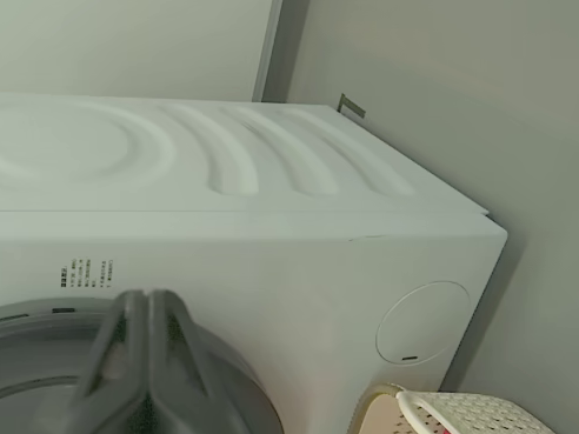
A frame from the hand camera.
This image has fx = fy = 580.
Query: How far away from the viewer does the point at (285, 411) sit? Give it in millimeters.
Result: 593 millimeters
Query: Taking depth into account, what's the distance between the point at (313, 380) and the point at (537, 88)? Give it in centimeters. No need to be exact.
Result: 35 centimeters
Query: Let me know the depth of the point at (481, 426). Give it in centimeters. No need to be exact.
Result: 53 centimeters
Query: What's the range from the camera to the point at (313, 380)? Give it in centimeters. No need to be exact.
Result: 59 centimeters
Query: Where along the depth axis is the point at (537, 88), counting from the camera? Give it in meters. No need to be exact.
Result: 0.65 meters
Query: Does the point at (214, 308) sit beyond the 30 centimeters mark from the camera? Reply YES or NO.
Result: YES
